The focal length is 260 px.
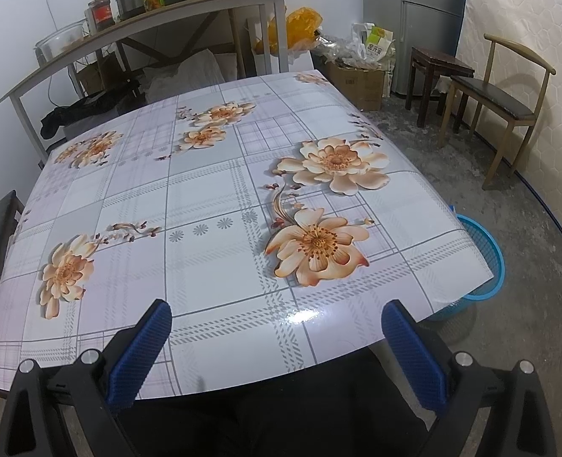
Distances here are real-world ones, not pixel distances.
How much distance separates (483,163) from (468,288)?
131.6 centimetres

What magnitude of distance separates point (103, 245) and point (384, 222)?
0.923ft

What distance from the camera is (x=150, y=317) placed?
0.085 m

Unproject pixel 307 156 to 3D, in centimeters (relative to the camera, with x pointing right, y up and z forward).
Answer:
(3.2, 8.4, 29.5)

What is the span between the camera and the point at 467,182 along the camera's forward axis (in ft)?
3.084

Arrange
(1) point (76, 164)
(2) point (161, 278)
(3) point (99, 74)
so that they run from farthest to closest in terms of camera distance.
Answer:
(3) point (99, 74) → (1) point (76, 164) → (2) point (161, 278)

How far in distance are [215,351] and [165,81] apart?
123.6 centimetres

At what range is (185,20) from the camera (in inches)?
45.42

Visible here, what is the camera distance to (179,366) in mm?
151

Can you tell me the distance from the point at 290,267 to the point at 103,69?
1757mm

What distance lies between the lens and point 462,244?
0.201 m

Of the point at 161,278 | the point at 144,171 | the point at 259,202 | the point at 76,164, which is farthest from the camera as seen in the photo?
the point at 76,164

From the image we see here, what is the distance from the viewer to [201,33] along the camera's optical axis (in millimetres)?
1218

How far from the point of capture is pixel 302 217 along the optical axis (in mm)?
233

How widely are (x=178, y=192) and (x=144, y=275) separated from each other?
0.346 ft

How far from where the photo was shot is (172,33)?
1.198m

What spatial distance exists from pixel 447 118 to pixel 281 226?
47.67 inches

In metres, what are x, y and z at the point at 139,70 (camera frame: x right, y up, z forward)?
(-0.940, 1.068, 1.315)

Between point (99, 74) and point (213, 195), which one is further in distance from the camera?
point (99, 74)

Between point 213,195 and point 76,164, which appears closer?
point 213,195

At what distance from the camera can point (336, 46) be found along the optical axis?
1.289 meters

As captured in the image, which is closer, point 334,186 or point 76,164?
point 334,186

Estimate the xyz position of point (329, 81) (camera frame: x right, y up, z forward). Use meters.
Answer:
(0.297, 0.881, 1.363)
